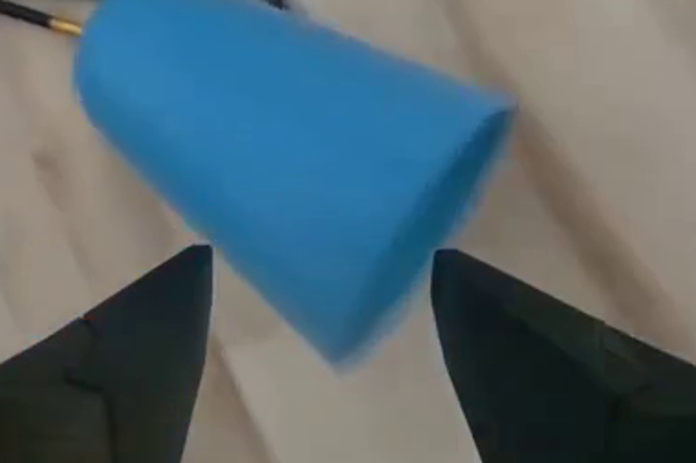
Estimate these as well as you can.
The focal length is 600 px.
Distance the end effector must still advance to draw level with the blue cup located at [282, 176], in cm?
2.9
